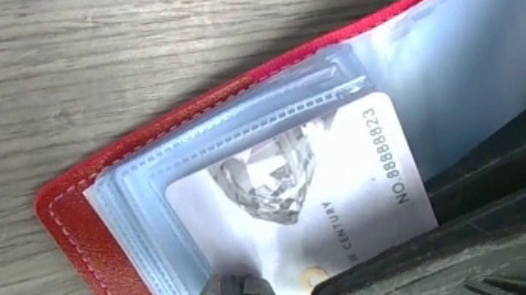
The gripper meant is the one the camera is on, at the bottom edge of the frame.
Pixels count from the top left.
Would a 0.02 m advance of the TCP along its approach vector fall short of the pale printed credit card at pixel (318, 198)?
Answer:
No
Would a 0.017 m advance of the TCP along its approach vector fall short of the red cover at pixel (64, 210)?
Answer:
No
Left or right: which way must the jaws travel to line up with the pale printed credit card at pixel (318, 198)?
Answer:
right
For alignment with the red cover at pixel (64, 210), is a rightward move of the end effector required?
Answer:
No
